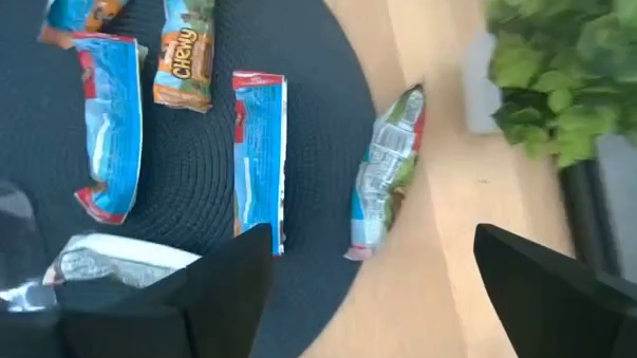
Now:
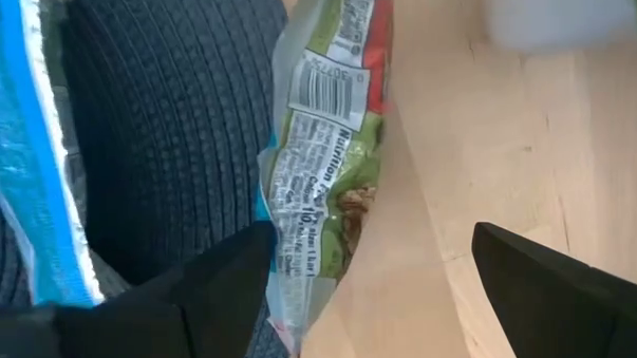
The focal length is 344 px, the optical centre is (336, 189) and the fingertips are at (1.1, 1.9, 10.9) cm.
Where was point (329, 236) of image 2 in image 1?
[387, 207]
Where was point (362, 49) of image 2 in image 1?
[414, 124]
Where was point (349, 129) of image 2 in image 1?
[401, 158]
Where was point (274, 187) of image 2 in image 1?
[364, 180]
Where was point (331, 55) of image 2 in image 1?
[399, 126]
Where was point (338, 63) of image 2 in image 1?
[402, 129]
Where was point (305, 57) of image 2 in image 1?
[386, 125]
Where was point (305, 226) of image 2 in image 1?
[378, 199]
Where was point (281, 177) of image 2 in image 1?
[368, 176]
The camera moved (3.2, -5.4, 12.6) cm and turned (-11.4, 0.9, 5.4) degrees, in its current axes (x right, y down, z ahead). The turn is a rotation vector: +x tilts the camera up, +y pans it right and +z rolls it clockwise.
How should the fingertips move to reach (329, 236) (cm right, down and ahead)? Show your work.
In image 1: (387, 207)
Lens distortion: small
With the camera's turn undone = (387, 207) rotated by (11.4, -0.9, -5.4) degrees = (380, 134)
Disparity in y = 134 - 236 = -102 px
Pixels from centre = 134 - 189 = -55 px
Depth = (focal length · move down - pixels from centre · move ahead) / disparity = (344 · (-5.4) - (-55) · 12.6) / (-102) = (-1857.6 - (-693)) / (-102) = -1164.6 / (-102) = 11.4 cm
Right of the camera = (x - centre x) · depth / focal length = (329 - 336) · 11.4 / 344 = -0.2 cm
Down from the camera = (y - centre y) · depth / focal length = (236 - 189) · 11.4 / 344 = 1.6 cm
From the fingertips = (right, down, depth) - fingertips = (-0.2, 1.6, 11.4) - (1.1, 1.9, 10.9) = (-1.3, -0.3, 0.5) cm
Between the fingers? maybe
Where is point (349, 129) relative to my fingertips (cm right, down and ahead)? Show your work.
In image 1: (401, 158)
Lens distortion: small
With the camera's turn undone = (401, 158) rotated by (11.4, -0.9, -5.4) degrees = (391, 81)
Disparity in y = 81 - 129 = -48 px
Pixels from centre = 81 - 189 = -108 px
Depth = (focal length · move down - pixels from centre · move ahead) / disparity = (344 · (-5.4) - (-108) · 12.6) / (-48) = (-1857.6 - (-1360.8)) / (-48) = -496.8 / (-48) = 10.3 cm
Right of the camera = (x - centre x) · depth / focal length = (349 - 336) · 10.3 / 344 = 0.4 cm
Down from the camera = (y - centre y) · depth / focal length = (129 - 189) · 10.3 / 344 = -1.8 cm
From the fingertips = (right, down, depth) - fingertips = (0.4, -1.8, 10.3) - (1.1, 1.9, 10.9) = (-0.7, -3.7, -0.6) cm
Between the fingers? no
